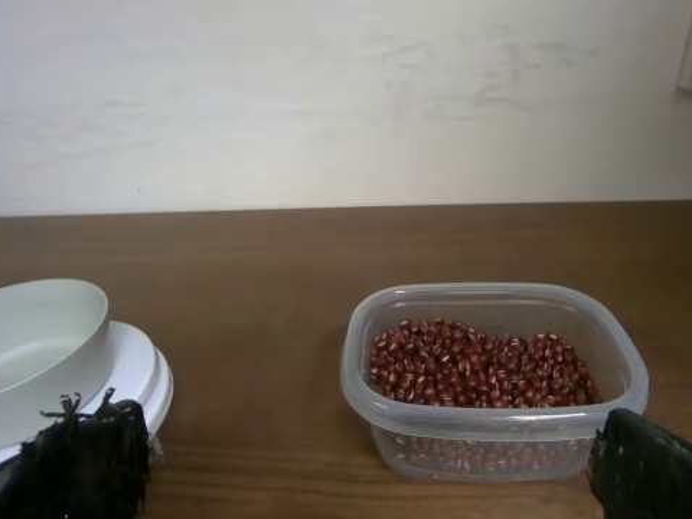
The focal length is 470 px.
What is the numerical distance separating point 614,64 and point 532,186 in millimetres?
165

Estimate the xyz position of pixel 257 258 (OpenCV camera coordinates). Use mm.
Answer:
(-96, -1, 524)

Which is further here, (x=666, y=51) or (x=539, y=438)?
(x=666, y=51)

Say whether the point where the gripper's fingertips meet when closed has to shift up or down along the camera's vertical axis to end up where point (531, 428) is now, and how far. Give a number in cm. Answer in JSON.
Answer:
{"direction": "down", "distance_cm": 4.4}

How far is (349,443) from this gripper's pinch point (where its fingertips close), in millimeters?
220

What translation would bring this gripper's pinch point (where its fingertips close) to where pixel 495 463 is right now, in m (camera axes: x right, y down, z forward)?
(0.074, 0.075, 0.151)

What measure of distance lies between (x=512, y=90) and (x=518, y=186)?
123 millimetres

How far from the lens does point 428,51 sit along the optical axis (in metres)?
0.528

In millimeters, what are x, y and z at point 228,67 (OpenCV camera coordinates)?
(-138, -228, 563)

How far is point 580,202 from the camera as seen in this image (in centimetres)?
59.1

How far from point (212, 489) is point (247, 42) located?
47.1 cm

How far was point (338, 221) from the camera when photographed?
0.596 metres

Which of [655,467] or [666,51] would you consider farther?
[666,51]

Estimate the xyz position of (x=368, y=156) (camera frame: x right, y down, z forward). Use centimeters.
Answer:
(3.0, -13.1, 59.7)

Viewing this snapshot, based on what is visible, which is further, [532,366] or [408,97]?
[408,97]

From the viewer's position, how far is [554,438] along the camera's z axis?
211mm

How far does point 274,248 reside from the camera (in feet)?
1.778

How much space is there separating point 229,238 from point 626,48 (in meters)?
0.506

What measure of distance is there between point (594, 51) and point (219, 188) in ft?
1.603

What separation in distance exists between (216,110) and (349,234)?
0.227m

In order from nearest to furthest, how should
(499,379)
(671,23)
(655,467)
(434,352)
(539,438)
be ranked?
1. (655,467)
2. (539,438)
3. (499,379)
4. (434,352)
5. (671,23)

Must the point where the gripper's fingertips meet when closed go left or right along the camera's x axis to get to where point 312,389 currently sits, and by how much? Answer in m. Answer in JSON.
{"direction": "left", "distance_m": 0.030}

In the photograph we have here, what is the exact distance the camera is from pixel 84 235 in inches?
24.15

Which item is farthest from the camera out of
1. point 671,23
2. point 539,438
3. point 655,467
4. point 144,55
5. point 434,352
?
point 144,55

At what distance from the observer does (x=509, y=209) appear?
589 mm

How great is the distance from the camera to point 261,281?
1.585 ft

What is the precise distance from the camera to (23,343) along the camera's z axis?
340 millimetres
